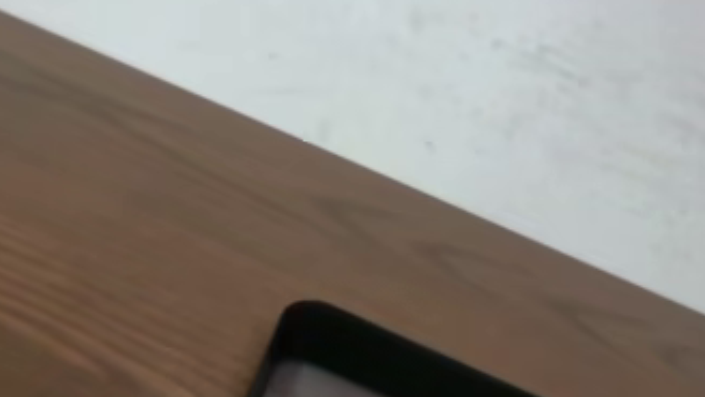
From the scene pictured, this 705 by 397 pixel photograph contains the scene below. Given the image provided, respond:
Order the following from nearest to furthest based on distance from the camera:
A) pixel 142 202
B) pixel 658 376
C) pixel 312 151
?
1. pixel 142 202
2. pixel 658 376
3. pixel 312 151

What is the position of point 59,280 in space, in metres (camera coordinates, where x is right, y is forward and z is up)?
(-0.150, 0.345, -0.041)

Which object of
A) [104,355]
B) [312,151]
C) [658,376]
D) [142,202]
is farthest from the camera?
[312,151]

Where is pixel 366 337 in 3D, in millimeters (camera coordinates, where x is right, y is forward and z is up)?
(7, 356, -72)

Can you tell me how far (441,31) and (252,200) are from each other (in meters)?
0.20

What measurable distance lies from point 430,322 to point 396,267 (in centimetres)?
5.7

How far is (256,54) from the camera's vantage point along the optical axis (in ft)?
1.87

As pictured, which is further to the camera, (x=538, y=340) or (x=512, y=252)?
(x=512, y=252)

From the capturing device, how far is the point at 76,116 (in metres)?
0.49

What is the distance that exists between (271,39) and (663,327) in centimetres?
39.9

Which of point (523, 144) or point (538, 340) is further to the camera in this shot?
point (523, 144)

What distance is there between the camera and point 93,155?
17.94 inches

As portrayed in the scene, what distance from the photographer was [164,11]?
0.56 metres

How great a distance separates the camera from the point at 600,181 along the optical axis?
1.974ft

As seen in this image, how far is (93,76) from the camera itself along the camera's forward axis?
553 mm

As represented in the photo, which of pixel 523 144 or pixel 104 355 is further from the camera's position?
pixel 523 144

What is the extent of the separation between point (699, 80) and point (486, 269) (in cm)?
21.8

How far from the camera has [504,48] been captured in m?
0.56

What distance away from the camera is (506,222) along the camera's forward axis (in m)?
0.62

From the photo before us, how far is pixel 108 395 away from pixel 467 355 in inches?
8.98

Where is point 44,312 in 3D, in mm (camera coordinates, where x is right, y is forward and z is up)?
(-148, 322, -54)

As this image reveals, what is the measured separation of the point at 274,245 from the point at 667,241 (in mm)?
369

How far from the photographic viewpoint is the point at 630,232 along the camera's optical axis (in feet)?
2.04
